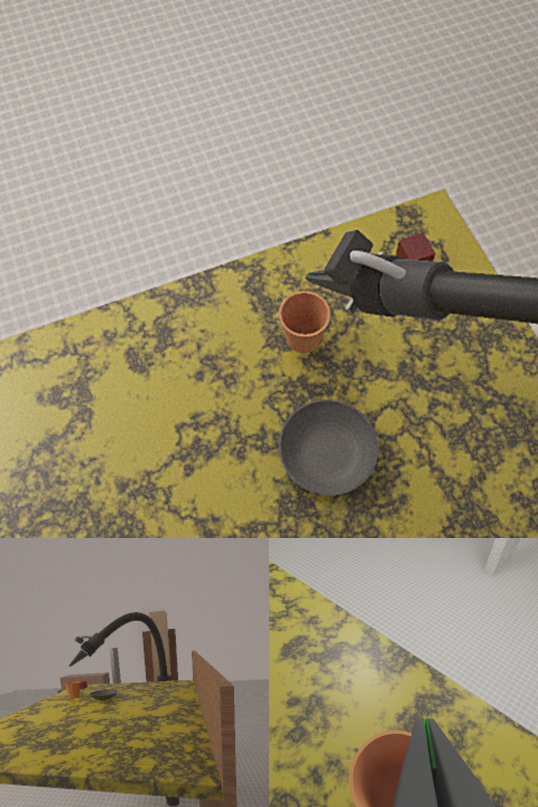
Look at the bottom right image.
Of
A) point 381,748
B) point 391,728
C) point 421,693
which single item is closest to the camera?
point 381,748

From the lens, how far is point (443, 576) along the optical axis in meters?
2.101

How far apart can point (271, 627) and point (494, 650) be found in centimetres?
147.4

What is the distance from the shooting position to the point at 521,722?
1.289m

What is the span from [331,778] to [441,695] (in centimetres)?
16.5

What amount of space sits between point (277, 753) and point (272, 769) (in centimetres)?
1.7

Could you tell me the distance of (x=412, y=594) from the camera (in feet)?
6.262

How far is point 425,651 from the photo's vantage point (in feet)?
5.092

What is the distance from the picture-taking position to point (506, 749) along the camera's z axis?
0.282m

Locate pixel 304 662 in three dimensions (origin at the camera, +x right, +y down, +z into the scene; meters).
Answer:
(-0.138, -0.013, 0.337)

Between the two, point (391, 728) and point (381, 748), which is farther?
point (391, 728)

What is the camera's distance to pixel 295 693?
30.8cm

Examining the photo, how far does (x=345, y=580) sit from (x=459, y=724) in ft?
6.320

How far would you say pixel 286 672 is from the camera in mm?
326

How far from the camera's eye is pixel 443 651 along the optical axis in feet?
5.128

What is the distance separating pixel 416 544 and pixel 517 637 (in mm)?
1436

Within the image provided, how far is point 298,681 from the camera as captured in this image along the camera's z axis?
319 mm

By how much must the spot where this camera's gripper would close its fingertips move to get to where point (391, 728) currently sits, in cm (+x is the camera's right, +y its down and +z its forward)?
(-2.4, 4.0, 16.7)

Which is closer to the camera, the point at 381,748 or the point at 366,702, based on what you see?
the point at 381,748

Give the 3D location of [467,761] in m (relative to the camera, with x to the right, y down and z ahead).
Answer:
(0.072, 0.100, 0.271)

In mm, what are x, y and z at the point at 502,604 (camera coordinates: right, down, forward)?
(796, -542, 1912)

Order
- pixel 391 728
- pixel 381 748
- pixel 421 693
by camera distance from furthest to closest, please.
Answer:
pixel 421 693 > pixel 391 728 > pixel 381 748

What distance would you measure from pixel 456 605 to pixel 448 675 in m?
0.698

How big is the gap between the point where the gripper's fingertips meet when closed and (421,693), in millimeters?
200
